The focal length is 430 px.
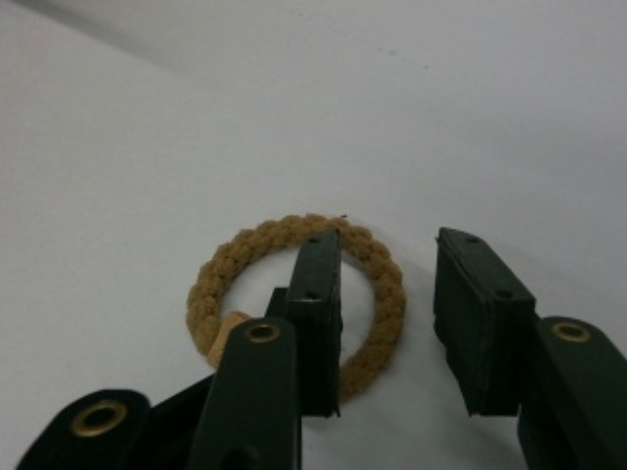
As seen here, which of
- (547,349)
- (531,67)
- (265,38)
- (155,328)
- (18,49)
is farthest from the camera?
(18,49)

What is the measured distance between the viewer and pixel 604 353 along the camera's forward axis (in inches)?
2.35

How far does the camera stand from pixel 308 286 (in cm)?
7.5

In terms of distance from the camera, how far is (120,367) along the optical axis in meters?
0.121

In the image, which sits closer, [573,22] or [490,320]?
[490,320]

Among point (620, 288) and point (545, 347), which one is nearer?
point (545, 347)

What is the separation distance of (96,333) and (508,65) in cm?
16.4

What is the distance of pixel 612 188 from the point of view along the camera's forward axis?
0.122 m

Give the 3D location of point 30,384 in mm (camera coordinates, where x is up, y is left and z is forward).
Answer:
(-41, 77, 123)

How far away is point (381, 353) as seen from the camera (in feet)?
0.347

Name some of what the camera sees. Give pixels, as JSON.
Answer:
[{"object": "ring", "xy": [379, 284]}]

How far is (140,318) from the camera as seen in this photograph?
12.7 cm

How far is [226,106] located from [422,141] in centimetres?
7.5

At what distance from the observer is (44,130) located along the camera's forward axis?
0.568ft

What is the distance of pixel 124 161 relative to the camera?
15.9 centimetres

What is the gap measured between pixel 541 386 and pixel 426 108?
11.0 cm

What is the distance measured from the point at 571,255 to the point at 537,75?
2.88 inches

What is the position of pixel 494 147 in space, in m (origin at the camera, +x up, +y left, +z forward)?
(0.029, -0.060, 0.136)
